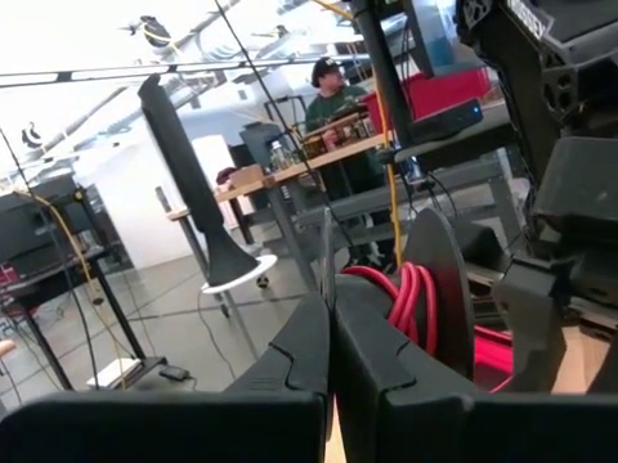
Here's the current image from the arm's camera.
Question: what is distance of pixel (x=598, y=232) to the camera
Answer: 175mm.

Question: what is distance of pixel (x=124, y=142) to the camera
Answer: 5204mm.

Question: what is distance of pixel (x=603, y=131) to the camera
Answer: 243mm.

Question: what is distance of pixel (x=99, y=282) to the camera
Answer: 2547mm.

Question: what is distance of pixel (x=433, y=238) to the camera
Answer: 134mm.

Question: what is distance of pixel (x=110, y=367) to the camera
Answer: 2713mm.

